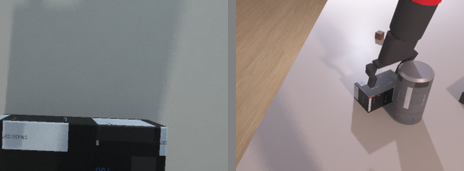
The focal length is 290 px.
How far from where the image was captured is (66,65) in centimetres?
21.8

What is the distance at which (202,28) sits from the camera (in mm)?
235

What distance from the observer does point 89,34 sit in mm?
221

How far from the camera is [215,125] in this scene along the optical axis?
23.6cm
